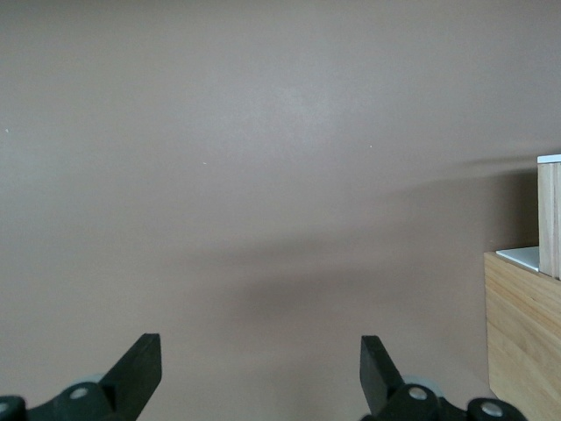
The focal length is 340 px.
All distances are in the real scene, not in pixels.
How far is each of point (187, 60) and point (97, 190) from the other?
0.266 meters

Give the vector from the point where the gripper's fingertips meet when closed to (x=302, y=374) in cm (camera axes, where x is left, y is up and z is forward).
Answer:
(-4.6, -23.2, 45.8)

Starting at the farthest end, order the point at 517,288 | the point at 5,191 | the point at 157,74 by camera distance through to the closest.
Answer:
1. the point at 5,191
2. the point at 157,74
3. the point at 517,288

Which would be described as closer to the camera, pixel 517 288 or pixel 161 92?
pixel 517 288

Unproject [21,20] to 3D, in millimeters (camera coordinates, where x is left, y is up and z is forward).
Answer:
(416, 307, 538)

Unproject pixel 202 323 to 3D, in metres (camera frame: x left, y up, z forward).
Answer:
(0.145, -0.197, 0.612)

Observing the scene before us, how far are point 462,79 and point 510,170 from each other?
6.68 inches

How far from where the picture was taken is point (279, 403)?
63.4 cm

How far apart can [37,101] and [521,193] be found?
2.686ft

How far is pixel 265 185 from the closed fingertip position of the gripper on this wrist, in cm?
42.0

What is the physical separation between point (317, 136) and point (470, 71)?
0.260 meters

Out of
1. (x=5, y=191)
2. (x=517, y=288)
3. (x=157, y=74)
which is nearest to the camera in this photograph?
(x=517, y=288)

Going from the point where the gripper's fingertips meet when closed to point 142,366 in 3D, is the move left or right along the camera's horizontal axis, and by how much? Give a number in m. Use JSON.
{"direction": "left", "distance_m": 0.045}

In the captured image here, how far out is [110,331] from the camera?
620 mm

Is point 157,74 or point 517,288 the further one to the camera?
point 157,74

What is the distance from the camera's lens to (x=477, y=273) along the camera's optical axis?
58.5 cm

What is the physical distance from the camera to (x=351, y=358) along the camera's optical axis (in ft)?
2.010

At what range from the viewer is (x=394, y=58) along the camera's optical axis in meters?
0.530

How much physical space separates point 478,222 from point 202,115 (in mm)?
494

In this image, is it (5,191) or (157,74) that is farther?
(5,191)

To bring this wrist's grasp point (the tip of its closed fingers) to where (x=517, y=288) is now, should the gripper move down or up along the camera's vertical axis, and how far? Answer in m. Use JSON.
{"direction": "down", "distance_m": 0.047}

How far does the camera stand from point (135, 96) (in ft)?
1.809

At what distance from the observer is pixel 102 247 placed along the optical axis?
0.595 m

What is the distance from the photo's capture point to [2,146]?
0.570m

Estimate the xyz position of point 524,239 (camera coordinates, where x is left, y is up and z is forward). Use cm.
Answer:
(-41.1, -4.2, 57.3)

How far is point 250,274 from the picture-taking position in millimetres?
595

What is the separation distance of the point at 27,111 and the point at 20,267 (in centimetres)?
27.2
